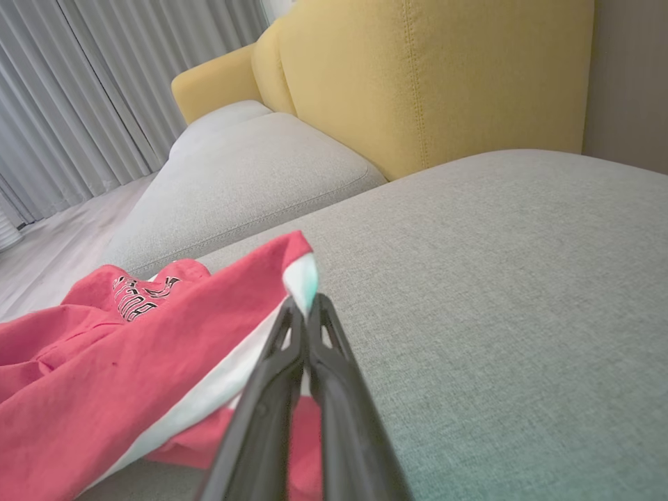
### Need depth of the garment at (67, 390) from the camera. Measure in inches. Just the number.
5.5

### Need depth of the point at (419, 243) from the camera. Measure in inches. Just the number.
10.9

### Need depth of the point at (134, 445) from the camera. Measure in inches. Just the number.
4.9

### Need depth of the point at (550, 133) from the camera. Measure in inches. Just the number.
22.4

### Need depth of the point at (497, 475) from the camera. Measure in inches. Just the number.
5.2

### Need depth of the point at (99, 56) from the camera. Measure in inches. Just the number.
112.1

